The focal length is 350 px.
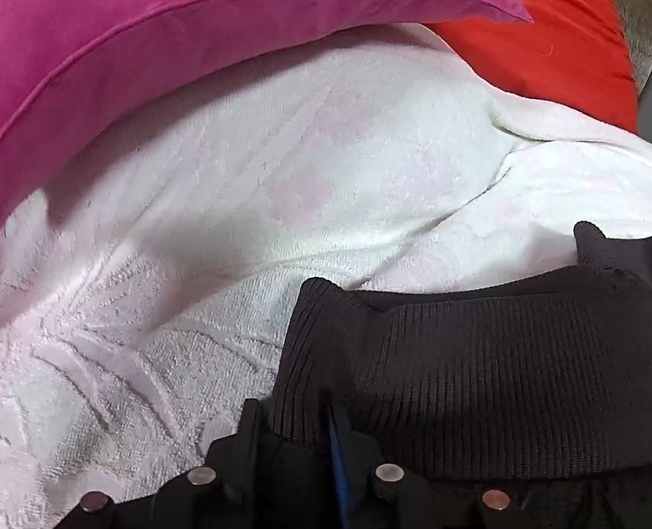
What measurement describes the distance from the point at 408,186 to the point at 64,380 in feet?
0.667

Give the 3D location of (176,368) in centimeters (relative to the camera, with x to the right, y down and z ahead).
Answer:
(-6.2, 4.2, 13.2)

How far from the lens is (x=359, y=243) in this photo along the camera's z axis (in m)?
0.179

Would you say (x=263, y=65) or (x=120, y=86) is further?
(x=263, y=65)

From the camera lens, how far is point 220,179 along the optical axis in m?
0.174

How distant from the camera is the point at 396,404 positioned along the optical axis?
10.9cm

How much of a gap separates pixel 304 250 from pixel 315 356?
7.1 centimetres

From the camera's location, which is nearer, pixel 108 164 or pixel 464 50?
pixel 108 164

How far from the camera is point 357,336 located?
0.133 meters

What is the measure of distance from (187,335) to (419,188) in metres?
0.143

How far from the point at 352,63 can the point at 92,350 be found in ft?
0.676

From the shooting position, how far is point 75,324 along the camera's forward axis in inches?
5.87

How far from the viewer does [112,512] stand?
0.174 ft

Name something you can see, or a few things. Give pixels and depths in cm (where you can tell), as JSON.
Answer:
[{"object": "magenta pillow", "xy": [86, 51], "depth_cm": 7.4}, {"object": "white-pink blanket", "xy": [231, 223], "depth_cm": 17.8}, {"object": "red cushion", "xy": [547, 28]}, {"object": "black quilted jacket", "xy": [517, 384], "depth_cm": 10.0}]

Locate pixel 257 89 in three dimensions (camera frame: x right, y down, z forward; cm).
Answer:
(-3.3, -9.4, 16.8)

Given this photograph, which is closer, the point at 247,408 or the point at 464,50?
the point at 247,408

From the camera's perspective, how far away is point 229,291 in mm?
161

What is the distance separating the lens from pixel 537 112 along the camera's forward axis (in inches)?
10.81
